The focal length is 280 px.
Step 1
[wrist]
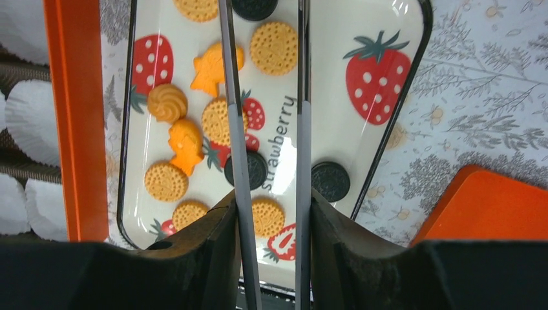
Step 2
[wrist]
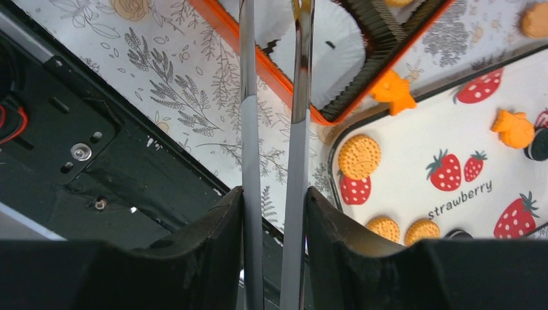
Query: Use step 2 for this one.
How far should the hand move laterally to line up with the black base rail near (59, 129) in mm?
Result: I'd say 175 millimetres to the left.
